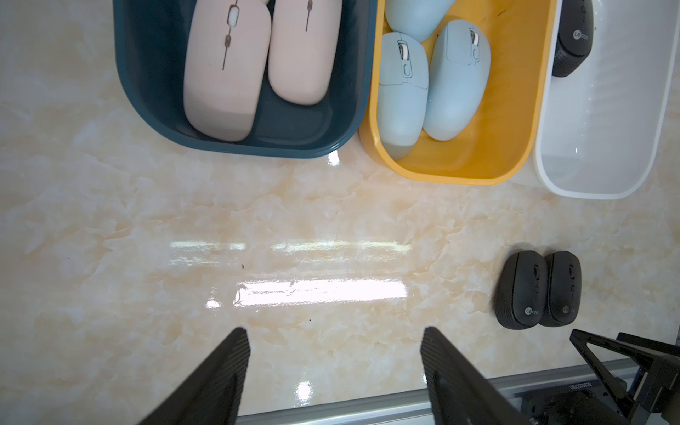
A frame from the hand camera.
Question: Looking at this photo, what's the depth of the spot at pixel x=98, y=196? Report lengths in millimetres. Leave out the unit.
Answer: 207

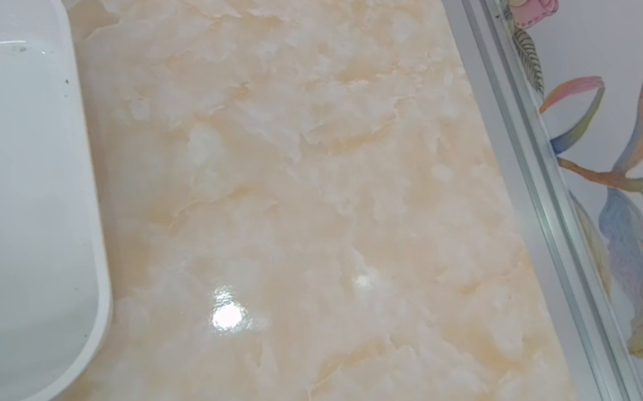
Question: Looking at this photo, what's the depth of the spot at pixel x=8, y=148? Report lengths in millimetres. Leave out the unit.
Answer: 349

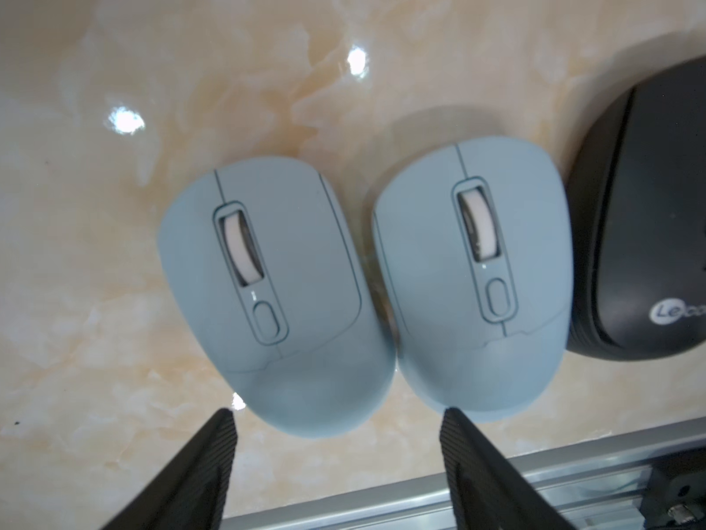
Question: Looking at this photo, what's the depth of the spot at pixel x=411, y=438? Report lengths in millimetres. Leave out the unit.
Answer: 160

